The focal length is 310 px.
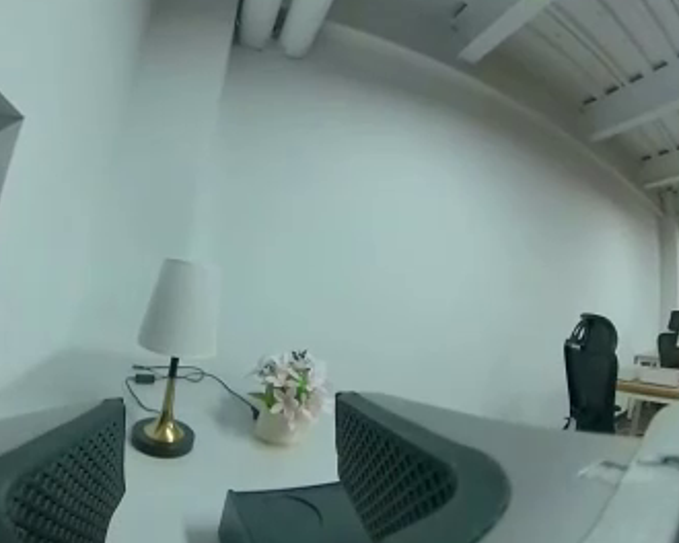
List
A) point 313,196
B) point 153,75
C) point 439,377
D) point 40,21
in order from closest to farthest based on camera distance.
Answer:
point 40,21
point 153,75
point 313,196
point 439,377

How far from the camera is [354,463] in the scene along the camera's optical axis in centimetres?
11.1

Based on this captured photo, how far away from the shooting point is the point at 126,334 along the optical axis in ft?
2.952

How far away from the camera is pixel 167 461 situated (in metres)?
0.457

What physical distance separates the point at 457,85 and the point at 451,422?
212.9cm

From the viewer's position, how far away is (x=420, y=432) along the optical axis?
0.295ft

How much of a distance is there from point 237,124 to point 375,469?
1397 millimetres

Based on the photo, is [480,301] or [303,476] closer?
[303,476]

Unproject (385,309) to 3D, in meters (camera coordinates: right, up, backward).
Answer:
(0.215, -0.175, -1.507)

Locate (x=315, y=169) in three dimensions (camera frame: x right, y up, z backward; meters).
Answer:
(-0.091, 0.454, -1.364)

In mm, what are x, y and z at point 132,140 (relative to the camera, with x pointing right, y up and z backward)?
(-723, 479, -883)

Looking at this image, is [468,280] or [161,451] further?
[468,280]

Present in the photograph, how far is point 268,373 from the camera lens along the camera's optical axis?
668 millimetres

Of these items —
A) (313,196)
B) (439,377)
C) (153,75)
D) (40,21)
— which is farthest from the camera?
(439,377)

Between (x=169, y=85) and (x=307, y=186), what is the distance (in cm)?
72.5

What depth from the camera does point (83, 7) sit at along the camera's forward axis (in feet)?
1.292

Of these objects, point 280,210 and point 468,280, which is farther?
point 468,280

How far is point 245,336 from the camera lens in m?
1.232

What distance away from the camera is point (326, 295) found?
54.36 inches

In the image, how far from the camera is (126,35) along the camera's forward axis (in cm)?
69.5

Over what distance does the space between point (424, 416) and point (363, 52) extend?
1843 mm

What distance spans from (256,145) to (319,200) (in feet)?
1.233

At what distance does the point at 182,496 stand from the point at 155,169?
1.001m
